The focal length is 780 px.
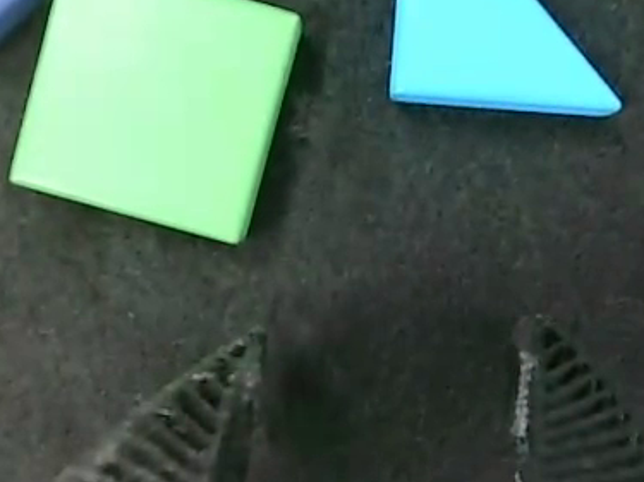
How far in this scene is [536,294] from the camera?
12.8 centimetres

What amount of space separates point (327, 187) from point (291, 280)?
1.6cm

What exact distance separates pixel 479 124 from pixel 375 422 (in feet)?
0.172

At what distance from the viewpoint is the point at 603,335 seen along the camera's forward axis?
0.422ft

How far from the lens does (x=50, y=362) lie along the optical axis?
0.131 m

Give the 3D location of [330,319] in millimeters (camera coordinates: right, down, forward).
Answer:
(1, 13, 129)

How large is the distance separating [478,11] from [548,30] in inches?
0.43

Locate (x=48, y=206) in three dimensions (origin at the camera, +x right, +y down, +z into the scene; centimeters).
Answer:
(-4.5, -0.6, 12.9)

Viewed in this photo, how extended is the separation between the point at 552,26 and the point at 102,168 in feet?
0.237

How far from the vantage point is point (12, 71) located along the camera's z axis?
0.422 feet

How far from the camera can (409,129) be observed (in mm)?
127

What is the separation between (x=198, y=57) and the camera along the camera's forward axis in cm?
12.2

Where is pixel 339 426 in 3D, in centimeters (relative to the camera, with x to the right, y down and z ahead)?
(0.3, 3.1, 13.1)

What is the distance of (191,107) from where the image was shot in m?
0.123

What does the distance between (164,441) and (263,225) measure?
0.135 feet

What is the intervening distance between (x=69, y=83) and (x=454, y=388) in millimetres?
79

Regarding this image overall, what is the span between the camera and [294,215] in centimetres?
12.8

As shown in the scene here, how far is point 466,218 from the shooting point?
0.419ft
